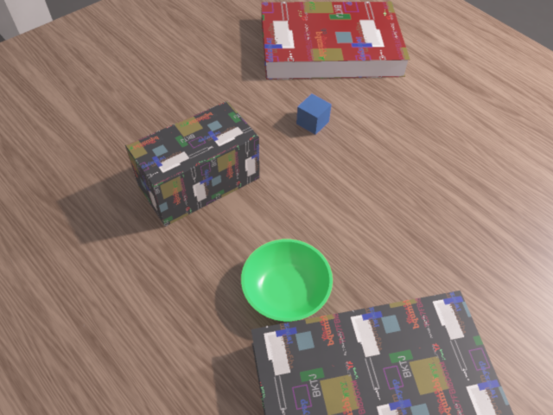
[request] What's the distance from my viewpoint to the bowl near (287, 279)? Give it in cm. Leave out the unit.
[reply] 54.0
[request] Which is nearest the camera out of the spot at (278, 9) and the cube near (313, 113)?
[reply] cube near (313, 113)
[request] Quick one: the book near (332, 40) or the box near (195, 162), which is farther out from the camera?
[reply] book
